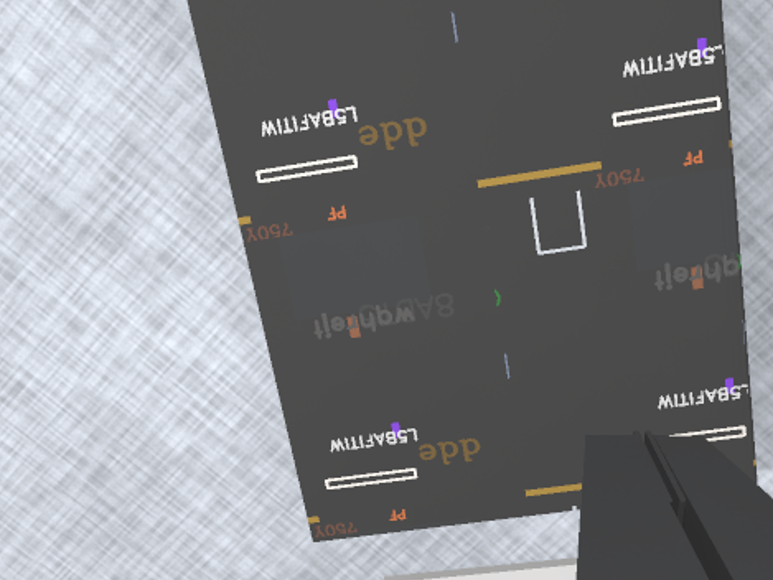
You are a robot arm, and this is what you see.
to point at the book how must the gripper move in left right and up down
No need to be exact. Reply in plain English.
Needs 0.02 metres to the left and 0.03 metres up to point at the book.
Fingertips: closer than 0.067 metres to the spot at pixel (747, 266)?
no
0.16 metres forward along the gripper axis — would that still leave it short of the book?
no
